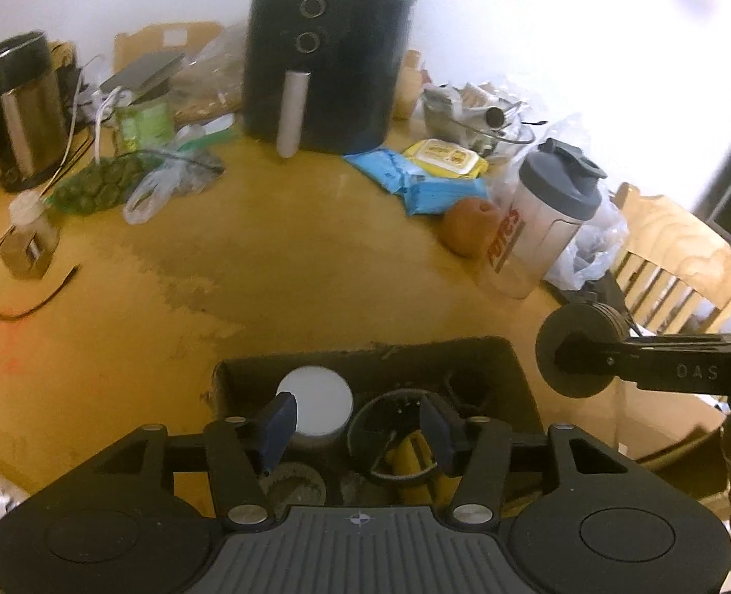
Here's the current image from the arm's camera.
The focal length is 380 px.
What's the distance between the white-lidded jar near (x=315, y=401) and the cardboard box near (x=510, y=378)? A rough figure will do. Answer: Straight line: 16 cm.
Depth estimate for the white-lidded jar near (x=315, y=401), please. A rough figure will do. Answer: About 25 cm from the camera.
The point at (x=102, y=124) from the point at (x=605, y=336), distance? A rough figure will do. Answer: The distance is about 87 cm.
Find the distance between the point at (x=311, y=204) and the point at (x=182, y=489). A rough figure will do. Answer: About 38 cm, straight-line.
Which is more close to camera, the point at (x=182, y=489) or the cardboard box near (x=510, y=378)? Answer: The point at (x=182, y=489), it seems.
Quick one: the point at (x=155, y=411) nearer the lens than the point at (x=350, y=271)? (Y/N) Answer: Y.
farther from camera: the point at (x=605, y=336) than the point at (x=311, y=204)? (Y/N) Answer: N.
